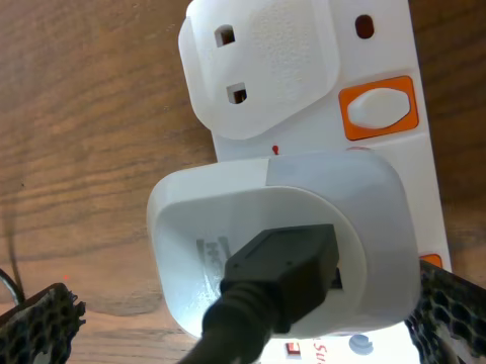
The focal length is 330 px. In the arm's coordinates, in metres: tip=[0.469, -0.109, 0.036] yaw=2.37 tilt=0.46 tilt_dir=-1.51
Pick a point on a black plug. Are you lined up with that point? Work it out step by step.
Black plug: at (279, 271)
Going straight down, the gripper lands at: (224, 300)
Offset right in the image ≈ 0.023 m
Offset up in the image ≈ 0.027 m
Image right, in the arm's axes = (cos(yaw), sin(yaw)) = (cos(2.37), sin(2.37)) = (-0.717, 0.697)
Image up, in the arm's axes = (-sin(yaw), cos(yaw)) = (-0.697, -0.717)
Move = offset right · image right + offset up · image up = 0.023 · (-0.717, 0.697) + 0.027 · (-0.697, -0.717) = (-0.035, -0.003) m
New position = tip + move = (0.469, -0.109) + (-0.035, -0.003) = (0.434, -0.112) m
Distance to move = √((-0.035)² + (-0.003)²) = 0.035 m
Lined up (within 0.02 m)? 0.035 ≥ 0.02, so no
